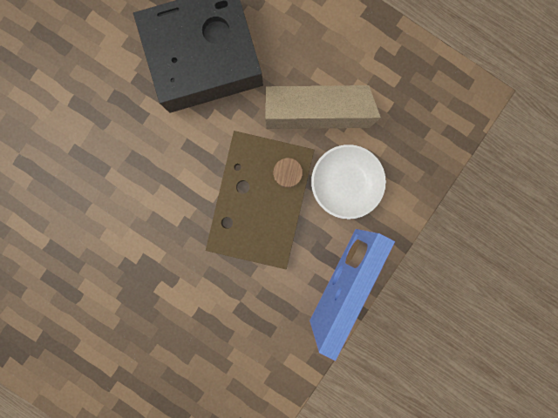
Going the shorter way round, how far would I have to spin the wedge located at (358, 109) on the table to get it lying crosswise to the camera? around 1 degree
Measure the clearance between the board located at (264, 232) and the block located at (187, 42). around 2 inches
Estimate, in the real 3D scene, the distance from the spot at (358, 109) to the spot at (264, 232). around 8 inches
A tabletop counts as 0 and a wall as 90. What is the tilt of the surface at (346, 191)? around 0 degrees
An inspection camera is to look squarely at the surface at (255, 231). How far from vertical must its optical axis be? around 0 degrees
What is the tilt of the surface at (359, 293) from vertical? around 90 degrees
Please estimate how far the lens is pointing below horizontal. around 89 degrees
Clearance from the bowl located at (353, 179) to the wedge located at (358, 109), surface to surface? around 1 inch
